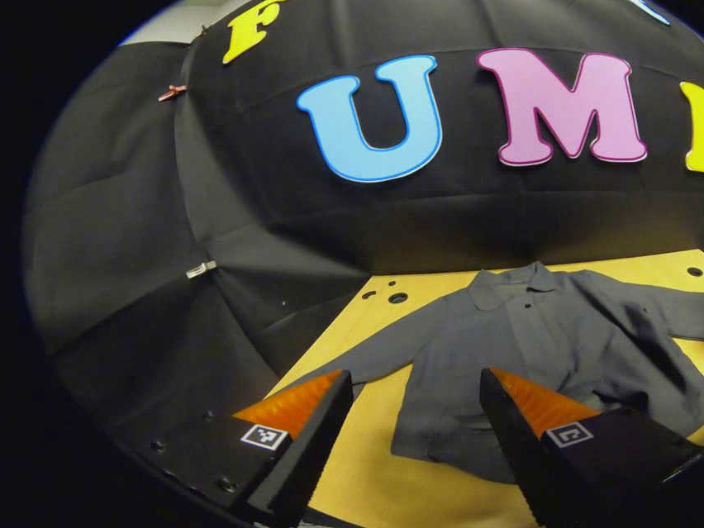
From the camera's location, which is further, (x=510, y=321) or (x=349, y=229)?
(x=349, y=229)

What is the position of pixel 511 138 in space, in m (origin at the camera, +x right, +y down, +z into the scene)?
(0.294, -0.281, 0.387)

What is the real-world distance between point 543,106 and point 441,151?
0.798 ft

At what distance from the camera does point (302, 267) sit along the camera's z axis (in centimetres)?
85.6

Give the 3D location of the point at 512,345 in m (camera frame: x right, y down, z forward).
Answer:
(0.273, 0.170, 0.382)

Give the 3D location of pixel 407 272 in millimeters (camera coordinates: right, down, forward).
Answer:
(169, 29, 794)

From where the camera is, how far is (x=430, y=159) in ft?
1.630

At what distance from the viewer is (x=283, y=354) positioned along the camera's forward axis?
0.867 meters

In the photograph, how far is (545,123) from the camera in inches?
13.06

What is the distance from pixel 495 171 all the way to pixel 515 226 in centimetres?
16.4

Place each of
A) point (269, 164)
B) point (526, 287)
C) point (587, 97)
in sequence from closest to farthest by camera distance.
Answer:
point (587, 97)
point (526, 287)
point (269, 164)

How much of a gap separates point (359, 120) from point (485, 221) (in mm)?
395

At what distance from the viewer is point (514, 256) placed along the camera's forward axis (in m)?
0.585

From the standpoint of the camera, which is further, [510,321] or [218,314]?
[218,314]

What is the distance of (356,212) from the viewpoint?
673 mm

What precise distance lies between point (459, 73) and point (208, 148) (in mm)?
777

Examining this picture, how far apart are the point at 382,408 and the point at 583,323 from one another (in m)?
0.402

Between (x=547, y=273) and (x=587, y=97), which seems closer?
(x=587, y=97)

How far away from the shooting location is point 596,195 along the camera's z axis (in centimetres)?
37.3

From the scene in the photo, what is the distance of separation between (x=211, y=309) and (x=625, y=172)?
118.1 centimetres

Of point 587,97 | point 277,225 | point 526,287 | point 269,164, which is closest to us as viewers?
point 587,97

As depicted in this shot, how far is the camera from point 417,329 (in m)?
0.529

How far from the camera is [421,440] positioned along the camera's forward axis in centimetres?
26.1
